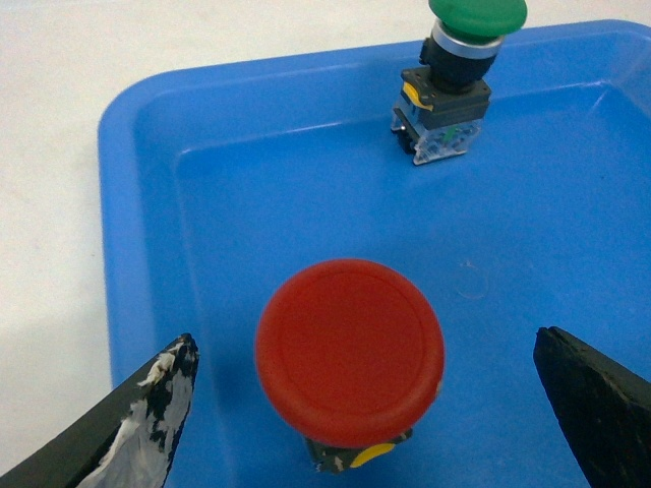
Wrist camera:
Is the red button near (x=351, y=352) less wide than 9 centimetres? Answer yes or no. yes
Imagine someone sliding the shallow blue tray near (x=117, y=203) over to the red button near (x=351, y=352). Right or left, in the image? right
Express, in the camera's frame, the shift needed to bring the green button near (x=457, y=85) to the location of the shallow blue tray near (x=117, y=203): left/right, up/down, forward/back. 13.2 centimetres left, 5.5 centimetres down, 2.9 centimetres back
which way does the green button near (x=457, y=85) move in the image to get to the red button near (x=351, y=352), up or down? down
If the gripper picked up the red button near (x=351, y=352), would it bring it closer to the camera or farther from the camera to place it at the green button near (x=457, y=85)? farther
